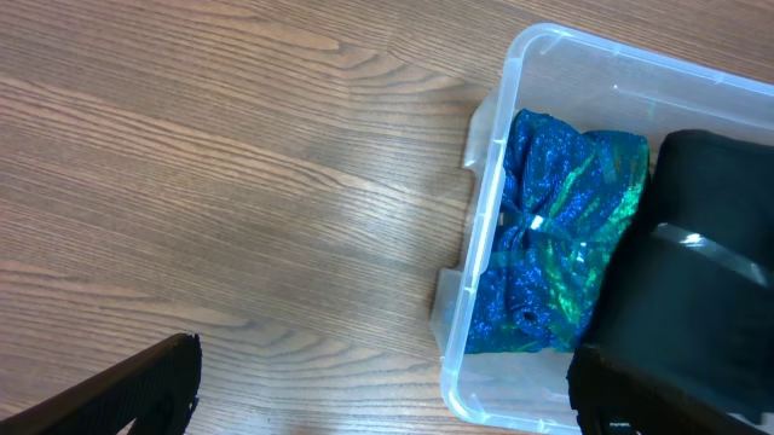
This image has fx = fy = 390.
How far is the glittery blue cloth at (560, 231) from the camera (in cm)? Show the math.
Physical size ≈ 19.5 cm
Edges: (535, 351), (582, 134)
Size in pixels = sqrt((582 - 535)^2 + (351 - 134)^2) = 222 px
Distance from the camera = focal length * physical size / size in pixels = 390 * 19.5 / 222 = 34.3 cm
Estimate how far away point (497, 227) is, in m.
0.33
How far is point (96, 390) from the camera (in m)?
0.06
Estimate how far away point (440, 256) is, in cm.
39.6
